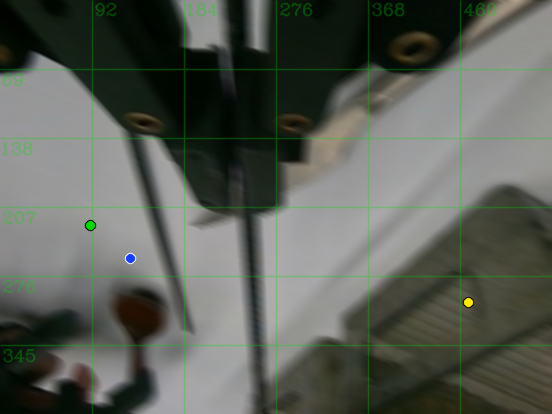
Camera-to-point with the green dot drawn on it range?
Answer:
0.248 m.
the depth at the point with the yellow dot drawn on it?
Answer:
0.241 m.
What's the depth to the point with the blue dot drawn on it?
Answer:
0.264 m.
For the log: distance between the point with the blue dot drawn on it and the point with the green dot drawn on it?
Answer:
0.035 m.
